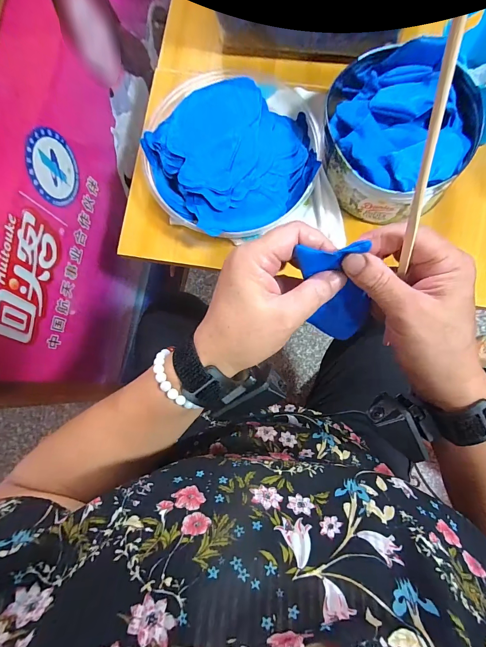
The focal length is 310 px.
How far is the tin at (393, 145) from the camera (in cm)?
39.0
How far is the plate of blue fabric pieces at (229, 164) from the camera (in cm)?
42.2
